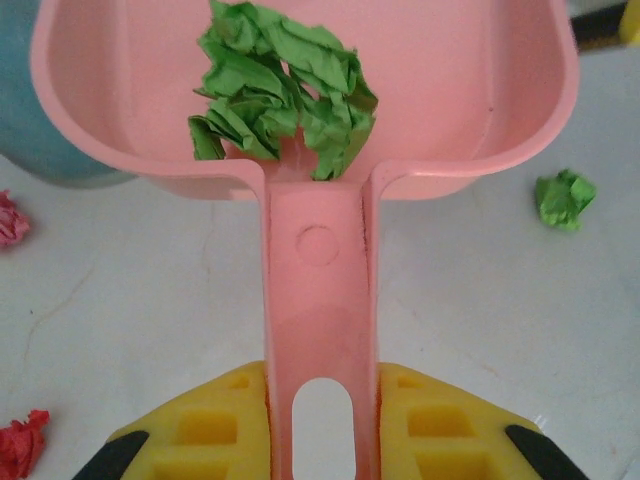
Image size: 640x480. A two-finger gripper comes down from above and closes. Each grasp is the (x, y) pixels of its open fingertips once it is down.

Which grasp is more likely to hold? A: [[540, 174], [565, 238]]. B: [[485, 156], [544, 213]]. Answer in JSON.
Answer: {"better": "A", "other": "finger_hits_object"}

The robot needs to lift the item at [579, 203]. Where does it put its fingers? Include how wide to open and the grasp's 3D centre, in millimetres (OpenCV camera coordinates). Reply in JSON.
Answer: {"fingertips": [[528, 173], [592, 231]], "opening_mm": 79, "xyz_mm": [232, -37, 378]}

